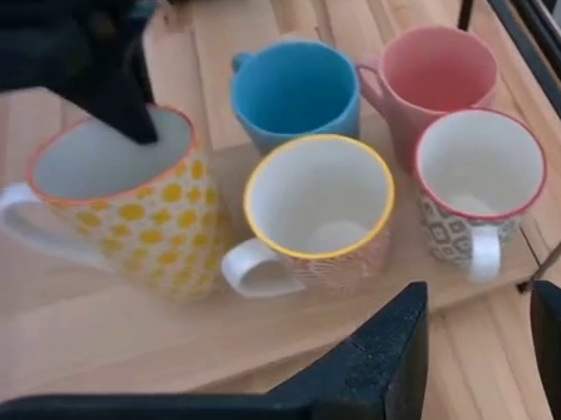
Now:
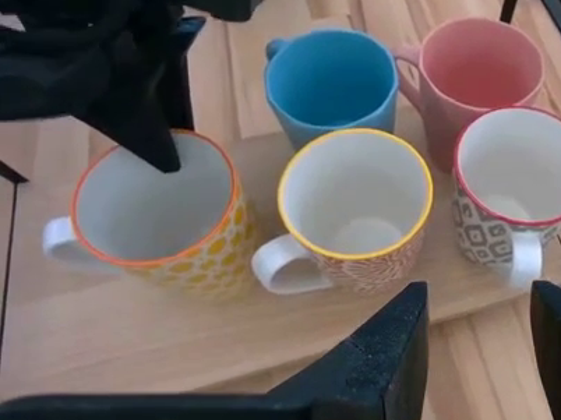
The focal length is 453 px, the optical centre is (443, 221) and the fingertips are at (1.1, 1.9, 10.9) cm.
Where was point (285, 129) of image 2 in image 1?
[252, 138]
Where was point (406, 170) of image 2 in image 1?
[369, 173]
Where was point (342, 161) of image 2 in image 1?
[307, 166]
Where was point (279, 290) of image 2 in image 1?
[251, 293]
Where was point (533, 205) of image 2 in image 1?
[491, 201]
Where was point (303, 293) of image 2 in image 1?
[276, 296]
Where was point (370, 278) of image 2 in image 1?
[338, 277]
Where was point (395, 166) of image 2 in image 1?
[358, 169]
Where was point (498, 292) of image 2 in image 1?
[466, 288]
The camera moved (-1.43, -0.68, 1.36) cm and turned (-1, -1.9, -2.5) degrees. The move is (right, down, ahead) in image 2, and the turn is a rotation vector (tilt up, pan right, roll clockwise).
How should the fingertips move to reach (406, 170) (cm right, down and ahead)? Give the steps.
Match in image 1: (369, 173)
Lens distortion: small, but there's too little parallax to triangulate reliably
Estimated depth ≈ 27.6 cm
Right of the camera = (x - centre x) * depth / focal length = (406 - 443) * 27.6 / 453 = -2.3 cm
Down from the camera = (y - centre y) * depth / focal length = (170 - 221) * 27.6 / 453 = -3.1 cm
Offset = (right, down, depth) - fingertips = (-2.3, -3.1, 27.6) - (1.1, 1.9, 10.9) = (-3.4, -5.0, 16.7) cm
Between the fingers? no
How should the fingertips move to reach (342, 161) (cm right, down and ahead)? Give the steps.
Match in image 1: (307, 166)
Lens distortion: small, but there's too little parallax to triangulate reliably
Estimated depth ≈ 28.0 cm
Right of the camera = (x - centre x) * depth / focal length = (342 - 443) * 28.0 / 453 = -6.2 cm
Down from the camera = (y - centre y) * depth / focal length = (161 - 221) * 28.0 / 453 = -3.7 cm
Offset = (right, down, depth) - fingertips = (-6.2, -3.7, 28.0) - (1.1, 1.9, 10.9) = (-7.3, -5.6, 17.1) cm
Between the fingers? no
